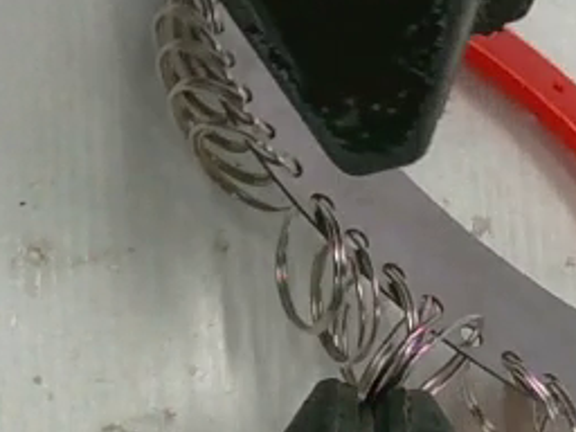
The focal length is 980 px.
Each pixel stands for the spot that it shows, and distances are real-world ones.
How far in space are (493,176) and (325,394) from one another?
0.10 m

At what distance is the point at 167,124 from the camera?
0.20 m

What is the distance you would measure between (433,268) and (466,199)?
0.192 feet

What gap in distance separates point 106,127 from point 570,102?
0.10 m

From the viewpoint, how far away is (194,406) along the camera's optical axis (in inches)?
7.52

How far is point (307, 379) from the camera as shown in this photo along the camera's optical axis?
0.646ft

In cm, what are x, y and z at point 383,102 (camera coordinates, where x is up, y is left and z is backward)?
(1.3, -1.1, -11.1)

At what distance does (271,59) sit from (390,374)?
0.06m

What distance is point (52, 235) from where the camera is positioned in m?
0.19

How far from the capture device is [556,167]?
221mm

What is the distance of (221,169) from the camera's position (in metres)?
0.20

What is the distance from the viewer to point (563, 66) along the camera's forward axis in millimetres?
228

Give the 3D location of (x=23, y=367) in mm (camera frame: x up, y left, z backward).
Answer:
(-29, 49, -187)

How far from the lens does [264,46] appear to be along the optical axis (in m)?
0.11

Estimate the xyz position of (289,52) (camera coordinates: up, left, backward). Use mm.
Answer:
(18, 0, -112)

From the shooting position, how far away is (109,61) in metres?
0.20
